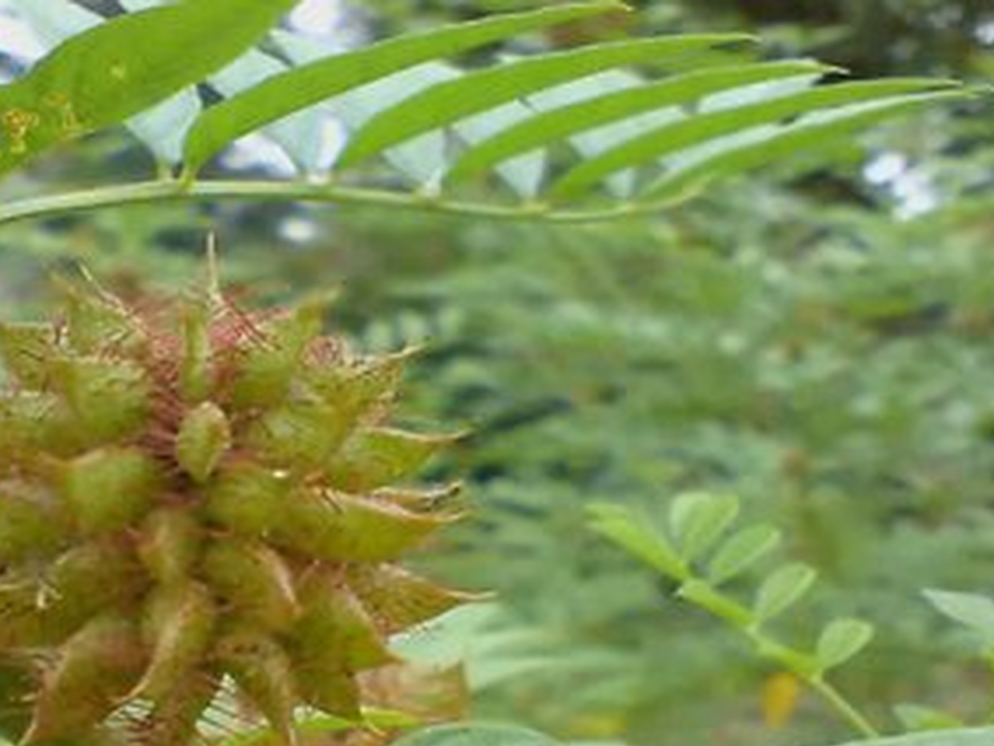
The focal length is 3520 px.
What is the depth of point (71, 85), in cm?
27.7
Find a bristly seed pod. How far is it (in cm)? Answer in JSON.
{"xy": [190, 509], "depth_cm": 27.4}
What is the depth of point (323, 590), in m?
0.275
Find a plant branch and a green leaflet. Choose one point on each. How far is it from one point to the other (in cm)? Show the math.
Plant branch: at (187, 194), depth ≈ 31.5 cm
Green leaflet: at (509, 89), depth ≈ 30.4 cm
Gap across the image ≈ 2.9 cm
Depth gap = 31.5 - 30.4 = 1.1 cm
Total distance = sqrt(gap across the image^2 + depth gap^2) = sqrt(2.9^2 + 1.1^2) = 3.1 cm
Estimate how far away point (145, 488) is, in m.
0.274
